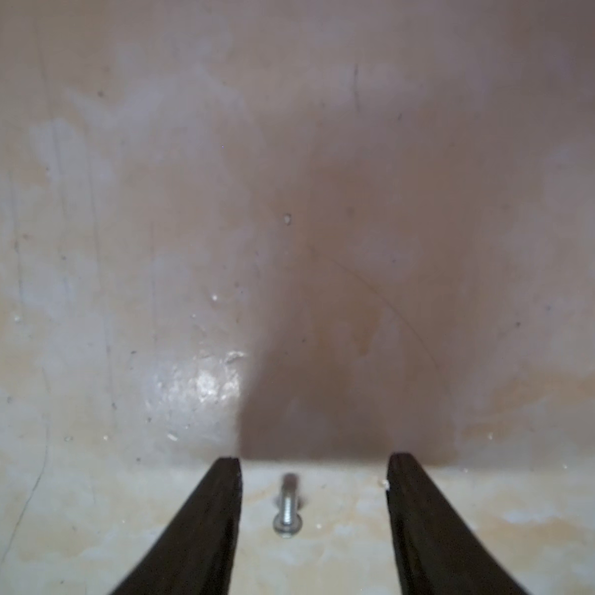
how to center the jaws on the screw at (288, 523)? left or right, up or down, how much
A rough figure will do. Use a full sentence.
Lining up the fingers on the screw at (288, 523) means moving them 0.01 meters to the left and 0.03 meters down.
